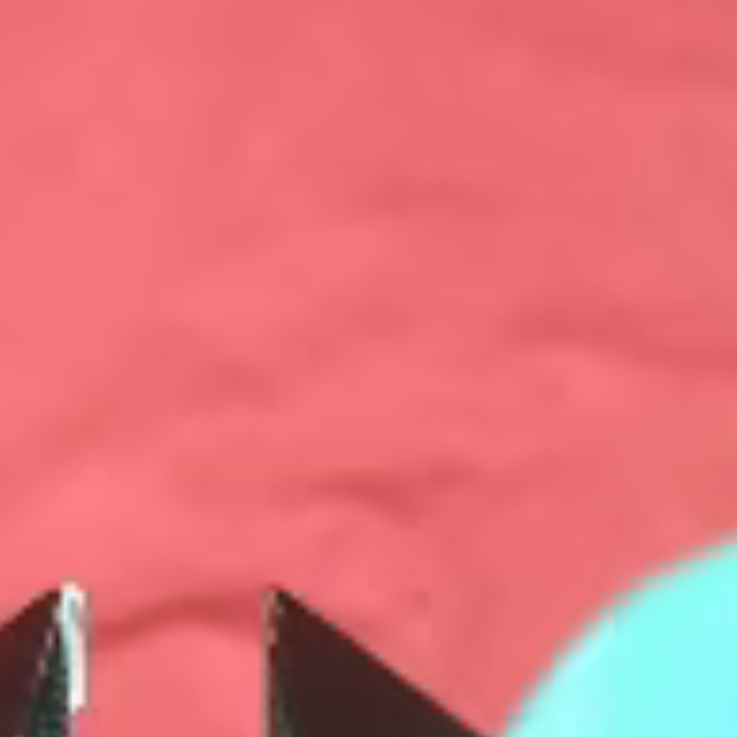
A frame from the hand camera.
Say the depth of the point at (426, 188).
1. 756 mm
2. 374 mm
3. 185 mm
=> 2
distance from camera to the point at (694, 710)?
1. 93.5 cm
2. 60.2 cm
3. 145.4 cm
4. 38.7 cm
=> 4
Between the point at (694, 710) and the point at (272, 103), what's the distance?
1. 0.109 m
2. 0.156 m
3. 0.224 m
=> 2
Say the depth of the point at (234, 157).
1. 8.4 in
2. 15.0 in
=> 2
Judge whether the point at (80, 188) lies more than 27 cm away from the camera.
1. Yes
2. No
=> 1
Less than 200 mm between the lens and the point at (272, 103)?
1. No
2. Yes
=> 1
